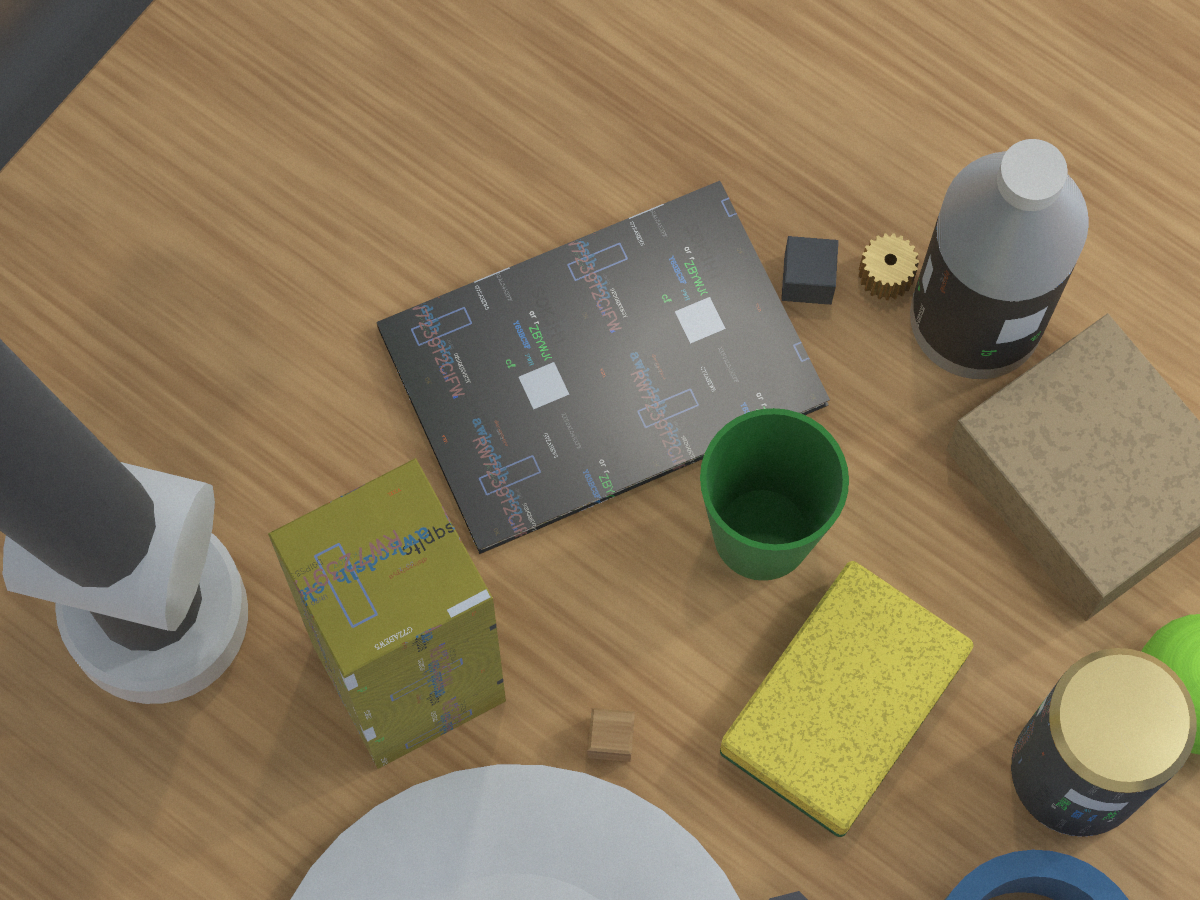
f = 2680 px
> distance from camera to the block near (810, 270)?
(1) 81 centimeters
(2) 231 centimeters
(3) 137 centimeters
3
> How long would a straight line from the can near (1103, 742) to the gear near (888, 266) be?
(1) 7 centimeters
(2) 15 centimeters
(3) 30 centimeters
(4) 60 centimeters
3
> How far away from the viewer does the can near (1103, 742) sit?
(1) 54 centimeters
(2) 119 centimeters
2
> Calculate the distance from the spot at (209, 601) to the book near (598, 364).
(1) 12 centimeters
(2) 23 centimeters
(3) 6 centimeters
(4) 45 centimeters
2
